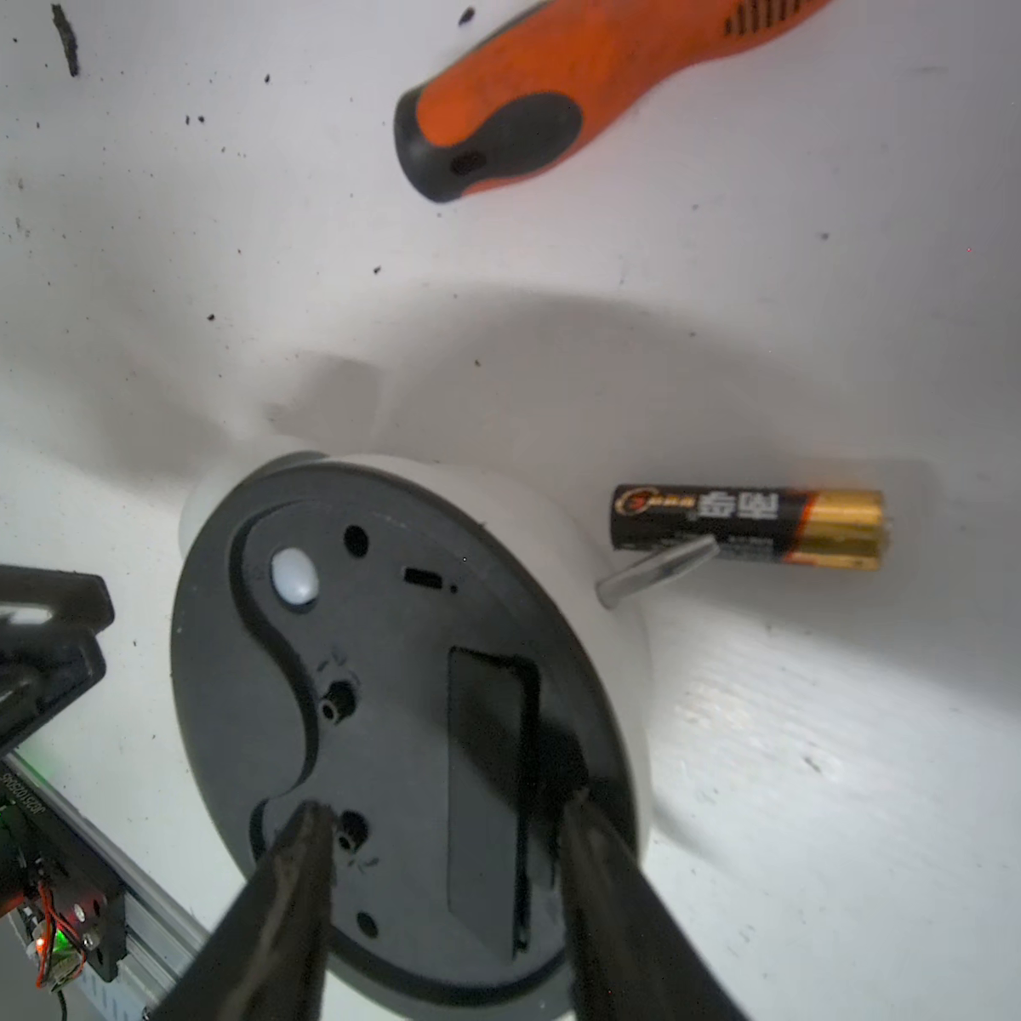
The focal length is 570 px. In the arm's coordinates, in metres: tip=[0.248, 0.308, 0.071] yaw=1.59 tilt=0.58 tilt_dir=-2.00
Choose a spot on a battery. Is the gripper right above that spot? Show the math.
Battery: pixel (752, 529)
Where the gripper would land: (488, 766)
Offset right in the image ≈ 0.039 m
Offset up in the image ≈ 0.042 m
Image right, in the arm's axes = (cos(yaw), sin(yaw)) = (cos(1.59), sin(1.59)) = (-0.019, 1.000)
Image up, in the arm's axes = (-sin(yaw), cos(yaw)) = (-1.000, -0.019)
Move = offset right × image right + offset up × image up = 0.039 × (-0.019, 1.000) + 0.042 × (-1.000, -0.019) = (-0.043, 0.038) m
New position = tip + move = (0.248, 0.308) + (-0.043, 0.038) = (0.205, 0.346) m
Length of the move = √((-0.043)² + 0.038²) = 0.057 m
Lined up (within 0.02 m)? 0.057 ≥ 0.02, so no
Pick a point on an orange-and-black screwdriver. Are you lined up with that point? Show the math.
Orange-and-black screwdriver: pixel (569, 78)
Where the gripper would land: (488, 766)
Offset right in the image ≈ 0.000 m
Offset up in the image ≈ 0.119 m
Image right, in the arm's axes = (cos(yaw), sin(yaw)) = (cos(1.59), sin(1.59)) = (-0.019, 1.000)
Image up, in the arm's axes = (-sin(yaw), cos(yaw)) = (-1.000, -0.019)
Move = offset right × image right + offset up × image up = 0.000 × (-0.019, 1.000) + 0.119 × (-1.000, -0.019) = (-0.119, -0.002) m
New position = tip + move = (0.248, 0.308) + (-0.119, -0.002) = (0.129, 0.306) m
Length of the move = √((-0.119)² + (-0.002)²) = 0.119 m
Lined up (within 0.02 m)? 0.119 ≥ 0.02, so no
